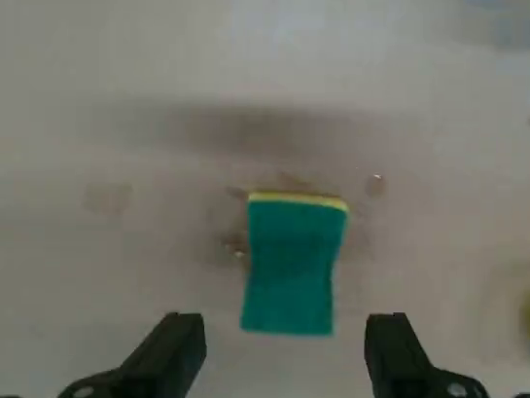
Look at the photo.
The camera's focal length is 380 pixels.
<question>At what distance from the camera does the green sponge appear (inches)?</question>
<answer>10.5</answer>
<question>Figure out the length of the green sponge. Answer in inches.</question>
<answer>4.0</answer>
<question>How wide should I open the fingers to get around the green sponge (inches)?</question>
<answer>2.3</answer>
